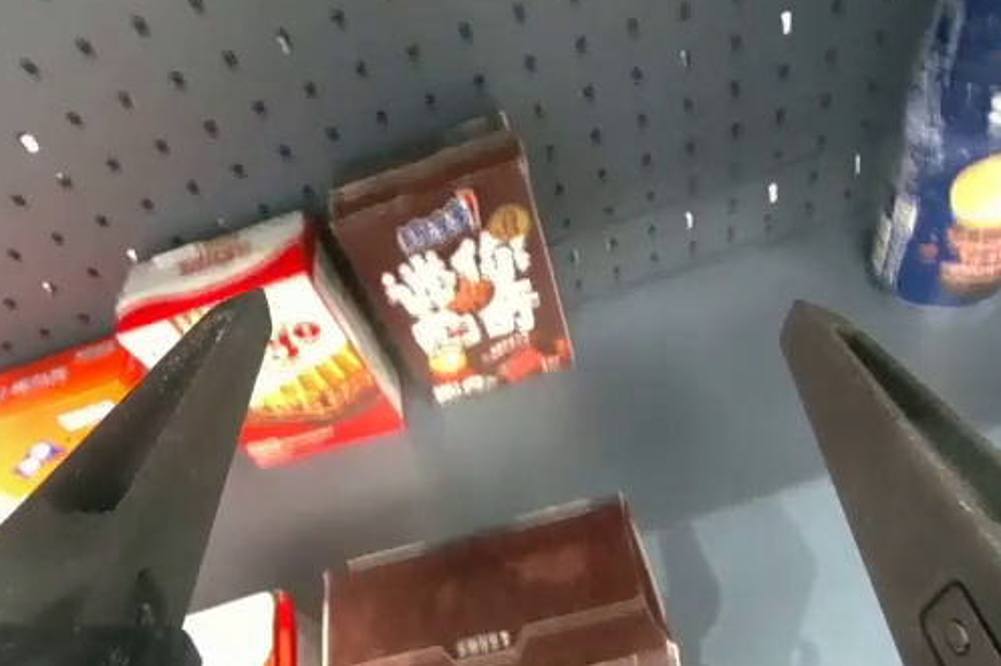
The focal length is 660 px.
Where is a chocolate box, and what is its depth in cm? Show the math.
Pixel: (510, 610)
Opposite edges: (327, 596), (657, 596)
Apparent span = 657 - 327 = 330 px
Physical span ≈ 8.3 cm
Distance from the camera = focal length · physical span / apparent span = 660 · 8.3 / 330 = 16.6 cm
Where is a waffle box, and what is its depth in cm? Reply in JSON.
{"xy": [327, 395], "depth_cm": 36.4}
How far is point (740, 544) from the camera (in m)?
0.313
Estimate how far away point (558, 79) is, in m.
0.312
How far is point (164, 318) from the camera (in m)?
0.299
